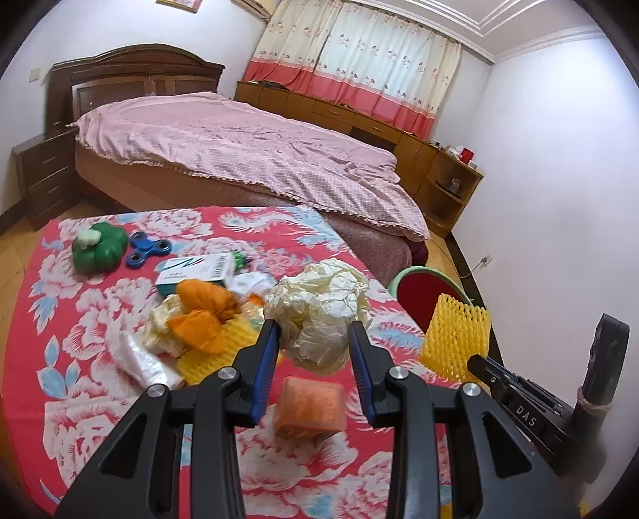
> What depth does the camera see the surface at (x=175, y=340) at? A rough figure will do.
19 cm
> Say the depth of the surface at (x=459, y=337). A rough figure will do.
20 cm
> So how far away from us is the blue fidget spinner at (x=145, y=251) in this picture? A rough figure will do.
27 cm
